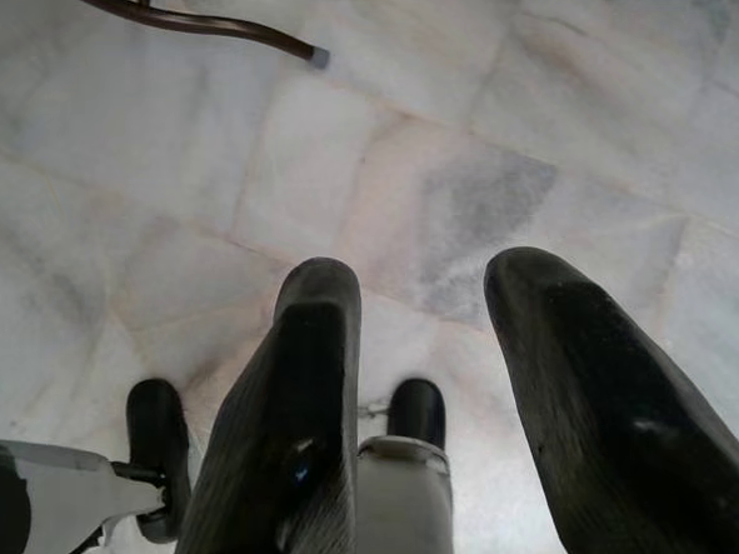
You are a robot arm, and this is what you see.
The depth of the floor at 380,125 is 69.5 cm.
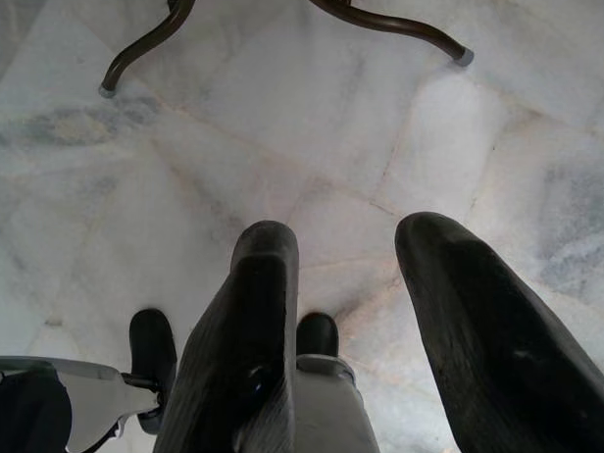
The depth of the floor at 284,140 is 66.4 cm.
